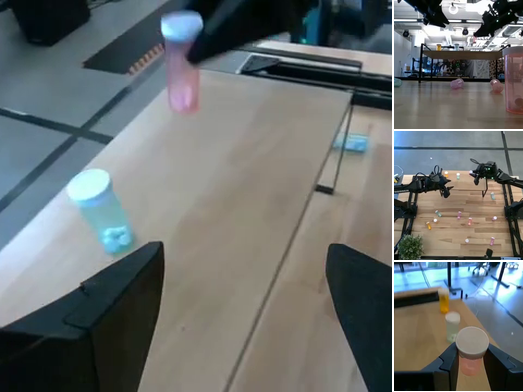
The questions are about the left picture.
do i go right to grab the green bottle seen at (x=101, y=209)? No.
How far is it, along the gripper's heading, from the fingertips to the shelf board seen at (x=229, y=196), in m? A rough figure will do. About 0.16 meters.
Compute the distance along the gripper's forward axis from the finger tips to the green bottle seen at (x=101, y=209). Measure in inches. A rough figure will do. About 4 inches.
